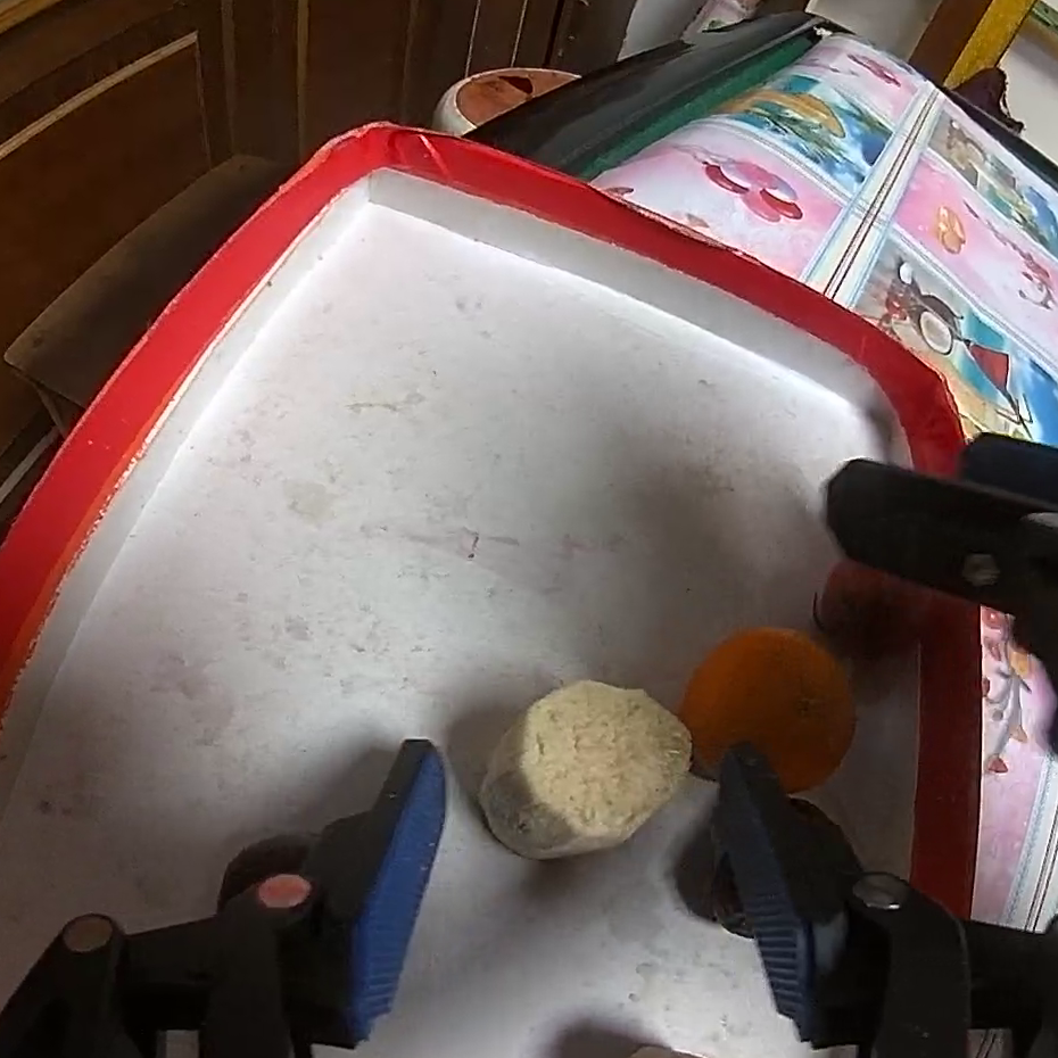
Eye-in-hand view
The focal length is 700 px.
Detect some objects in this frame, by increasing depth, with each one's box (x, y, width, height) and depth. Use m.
1. beige round chunk: [479, 680, 212, 179], 0.109 m
2. orange fruit: [679, 628, 177, 165], 0.132 m

